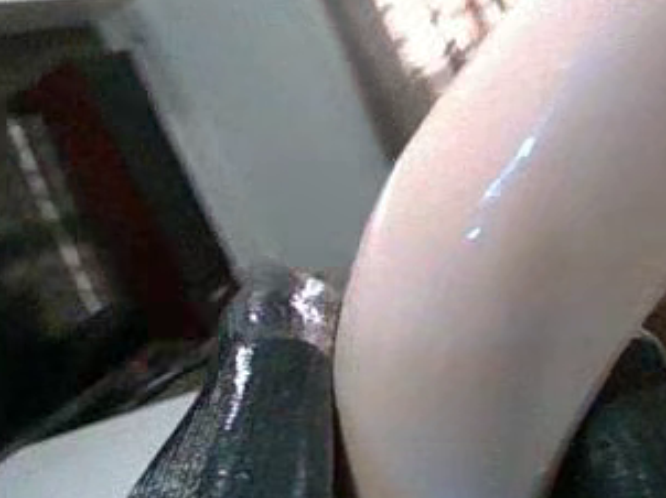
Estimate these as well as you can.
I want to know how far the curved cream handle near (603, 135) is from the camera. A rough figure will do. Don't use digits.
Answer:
sixty millimetres
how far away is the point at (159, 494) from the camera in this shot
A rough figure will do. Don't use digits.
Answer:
sixty-three millimetres
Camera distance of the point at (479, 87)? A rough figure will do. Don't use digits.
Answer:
sixty-seven millimetres
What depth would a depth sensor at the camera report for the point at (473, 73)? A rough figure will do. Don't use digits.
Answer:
sixty-nine millimetres
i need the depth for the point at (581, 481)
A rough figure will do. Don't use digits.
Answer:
sixty-five millimetres
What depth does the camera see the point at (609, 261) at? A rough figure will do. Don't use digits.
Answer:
sixty-two millimetres
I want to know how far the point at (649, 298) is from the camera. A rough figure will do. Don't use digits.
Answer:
sixty-six millimetres
